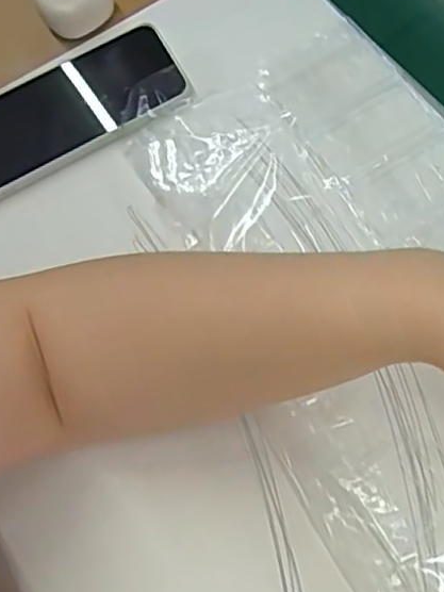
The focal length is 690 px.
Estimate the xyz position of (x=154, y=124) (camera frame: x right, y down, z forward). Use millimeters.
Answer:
(-43, -111, 438)

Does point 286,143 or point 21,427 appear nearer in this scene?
point 21,427

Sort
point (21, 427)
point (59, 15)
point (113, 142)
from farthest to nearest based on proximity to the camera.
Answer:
point (59, 15)
point (113, 142)
point (21, 427)

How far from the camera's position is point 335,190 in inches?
16.06

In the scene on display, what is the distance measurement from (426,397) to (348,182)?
13.5 centimetres

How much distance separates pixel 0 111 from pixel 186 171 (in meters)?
0.169

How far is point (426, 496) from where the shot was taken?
13.94 inches

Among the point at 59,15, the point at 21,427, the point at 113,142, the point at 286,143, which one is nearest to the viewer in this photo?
the point at 21,427

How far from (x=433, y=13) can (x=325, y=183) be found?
16.5cm

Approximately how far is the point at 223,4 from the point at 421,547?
376 mm

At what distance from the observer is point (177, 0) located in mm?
500

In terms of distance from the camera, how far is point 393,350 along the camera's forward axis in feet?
0.873

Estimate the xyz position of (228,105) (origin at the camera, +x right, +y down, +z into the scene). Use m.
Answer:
(0.004, -0.119, 0.420)

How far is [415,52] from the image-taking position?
0.469 m

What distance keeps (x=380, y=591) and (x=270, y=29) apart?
0.350m

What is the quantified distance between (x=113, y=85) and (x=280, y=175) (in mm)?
163

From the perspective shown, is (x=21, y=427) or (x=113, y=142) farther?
(x=113, y=142)

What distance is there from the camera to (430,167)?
1.327ft

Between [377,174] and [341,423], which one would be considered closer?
[341,423]

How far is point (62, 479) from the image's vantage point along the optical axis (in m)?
0.397

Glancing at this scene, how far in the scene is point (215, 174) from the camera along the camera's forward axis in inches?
16.26

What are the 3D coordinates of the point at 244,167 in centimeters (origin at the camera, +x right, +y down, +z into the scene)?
(1.4, -7.8, 41.1)

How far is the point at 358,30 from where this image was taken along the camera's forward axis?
456mm
